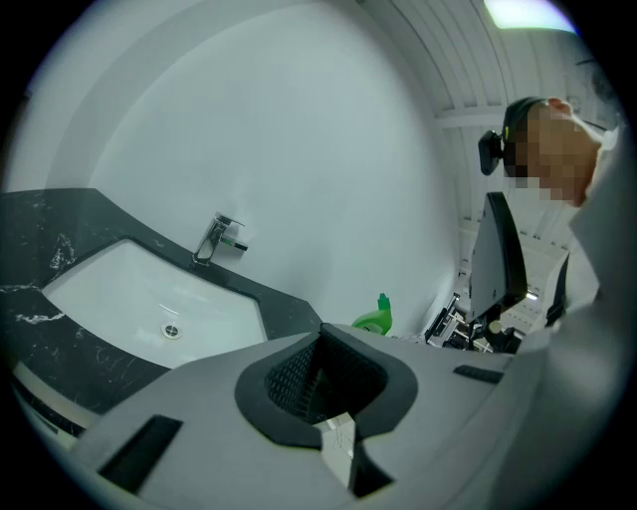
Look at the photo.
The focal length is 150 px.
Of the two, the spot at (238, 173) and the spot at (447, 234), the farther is the spot at (447, 234).
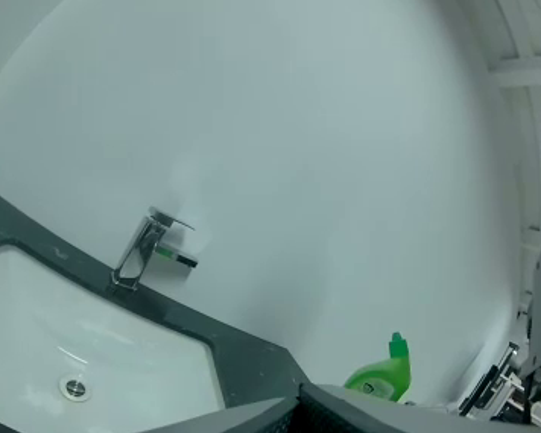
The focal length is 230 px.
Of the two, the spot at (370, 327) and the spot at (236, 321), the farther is the spot at (370, 327).
